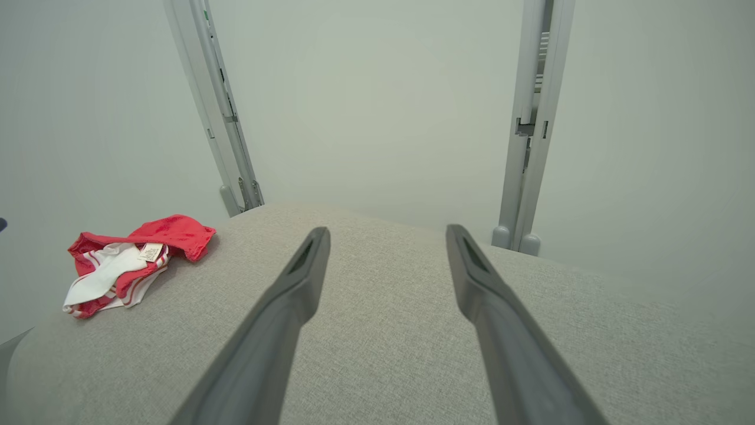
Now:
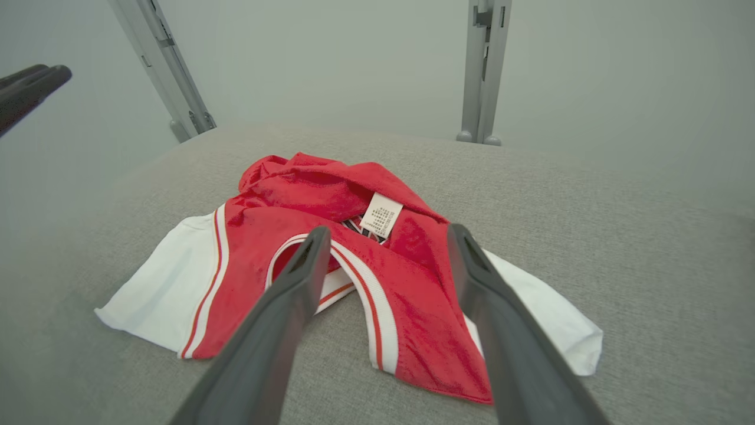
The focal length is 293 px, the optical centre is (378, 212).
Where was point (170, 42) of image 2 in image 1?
[234, 119]
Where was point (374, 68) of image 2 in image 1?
[416, 160]
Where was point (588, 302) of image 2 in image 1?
out of view
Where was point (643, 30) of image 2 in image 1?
[691, 150]
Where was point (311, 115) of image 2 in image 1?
[351, 194]
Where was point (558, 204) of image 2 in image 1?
[622, 348]
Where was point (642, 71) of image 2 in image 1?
[692, 187]
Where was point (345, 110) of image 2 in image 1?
[384, 193]
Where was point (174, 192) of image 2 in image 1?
[219, 277]
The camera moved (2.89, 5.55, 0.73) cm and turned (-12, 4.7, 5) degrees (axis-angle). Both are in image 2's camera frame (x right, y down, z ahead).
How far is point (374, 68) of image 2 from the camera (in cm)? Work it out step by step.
Match in image 1: (416, 160)
Lens distortion: small
Without the rotation = (416, 160) rotated by (12, -4.7, -5) degrees = (386, 92)
Shift in y = 92 - 68 = 24 px
Pixels from centre = 92 - 212 = -120 px
Depth = (focal length * move down - pixels from centre * move ahead) / shift = (293 * 5.55 - (-120) * 0.73) / 24 = (1626.15 - (-87.6)) / 24 = 1713.75 / 24 = 71.4 cm
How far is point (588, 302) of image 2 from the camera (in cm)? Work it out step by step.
Match in image 1: out of view, so can't triangulate
Depth by eye ≈ 21.3 cm
